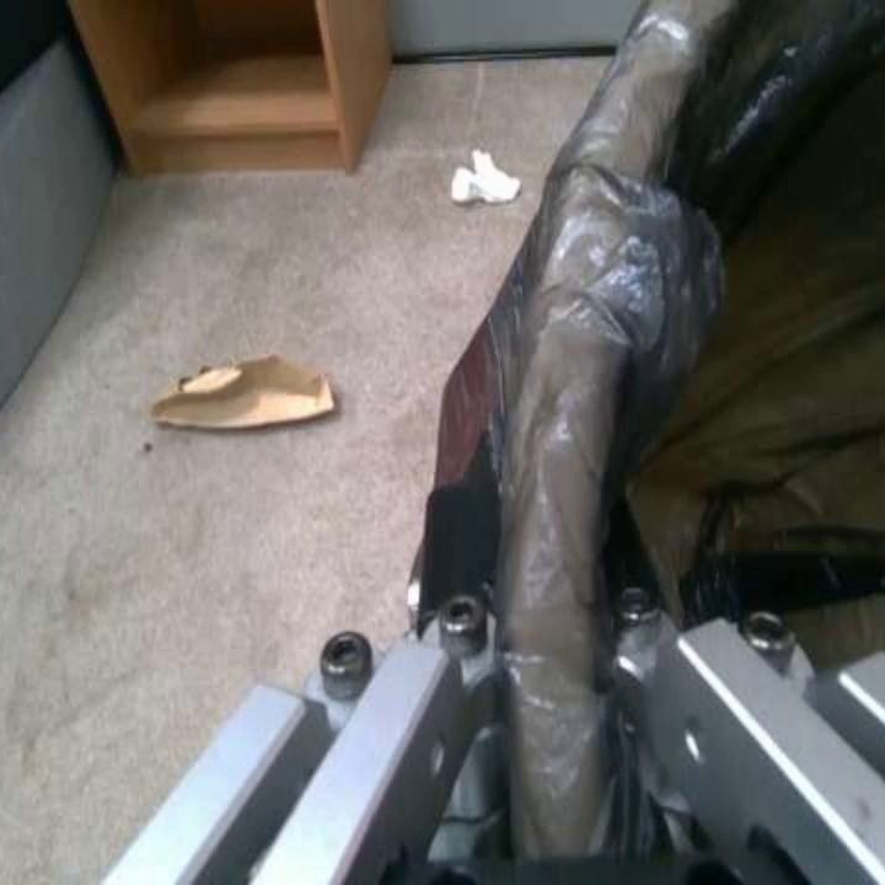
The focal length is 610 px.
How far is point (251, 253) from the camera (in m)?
0.942
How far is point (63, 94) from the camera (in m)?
0.901
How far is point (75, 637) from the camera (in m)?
0.620
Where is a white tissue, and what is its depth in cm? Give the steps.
Location: (486, 182)
Edge pixels: (452, 177), (516, 177)
Apparent span = 516 - 452 = 64 px
True span ≈ 10.2 cm
Depth = focal length * true span / apparent span = 610 * 10.2 / 64 = 97.2 cm
